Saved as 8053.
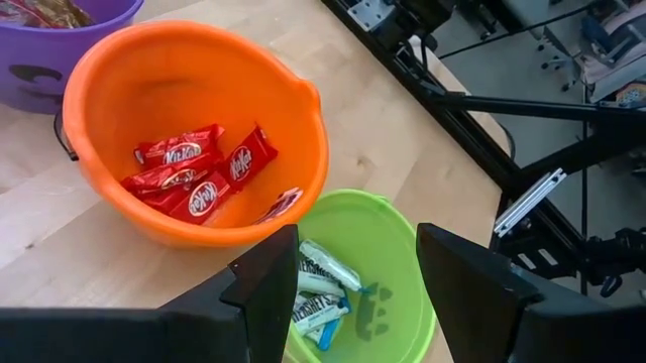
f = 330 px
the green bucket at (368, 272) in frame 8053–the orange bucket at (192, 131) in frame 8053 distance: 0.23 metres
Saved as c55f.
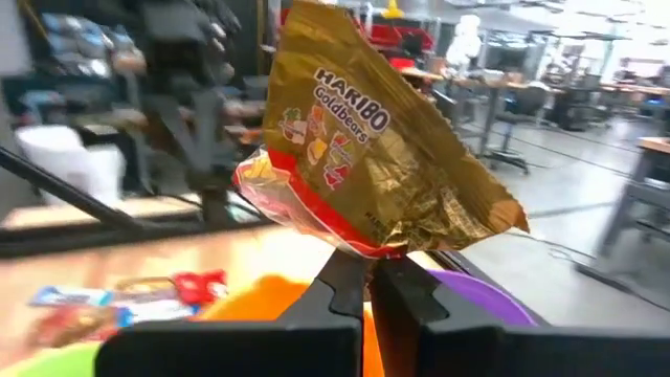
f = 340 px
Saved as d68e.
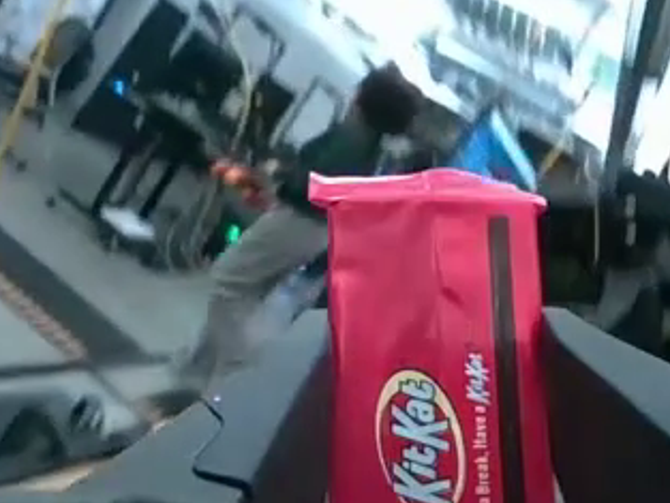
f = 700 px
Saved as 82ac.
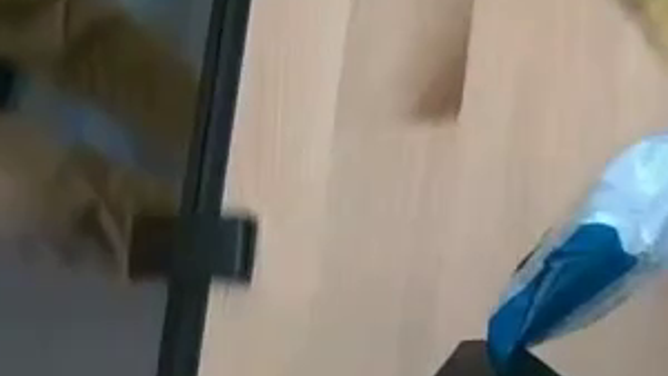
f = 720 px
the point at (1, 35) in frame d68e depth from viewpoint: 4.44 metres
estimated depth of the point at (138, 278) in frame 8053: 0.28 metres
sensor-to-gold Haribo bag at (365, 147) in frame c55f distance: 0.09 metres
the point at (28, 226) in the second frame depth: 0.59 metres
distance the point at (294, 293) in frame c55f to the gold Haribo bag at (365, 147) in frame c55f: 0.28 metres
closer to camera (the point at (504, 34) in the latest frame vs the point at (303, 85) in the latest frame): the point at (504, 34) in the latest frame
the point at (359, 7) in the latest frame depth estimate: 0.25 metres
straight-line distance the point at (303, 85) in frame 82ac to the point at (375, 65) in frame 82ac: 0.03 metres
